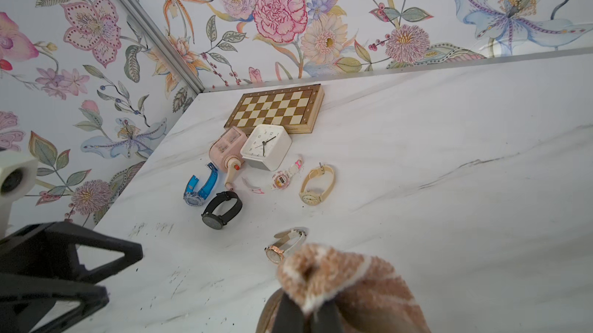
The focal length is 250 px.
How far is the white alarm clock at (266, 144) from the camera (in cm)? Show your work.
Actual size ≈ 9.7 cm
Edges: (254, 167), (277, 125)
Size in the image = sqrt((277 - 254)^2 + (167 - 125)^2) = 48 px
Depth = focal length * actual size / size in the image = 250 * 9.7 / 48 = 50.5 cm
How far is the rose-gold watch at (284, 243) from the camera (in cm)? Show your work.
Actual size ≈ 7.0 cm
Edges: (267, 257), (303, 229)
Size in the image = sqrt((303 - 267)^2 + (257 - 229)^2) = 46 px
Depth = focal length * actual size / size in the image = 250 * 7.0 / 46 = 38.0 cm
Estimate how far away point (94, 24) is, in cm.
68.4
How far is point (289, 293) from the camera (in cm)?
7.7
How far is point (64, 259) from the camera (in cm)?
21.4
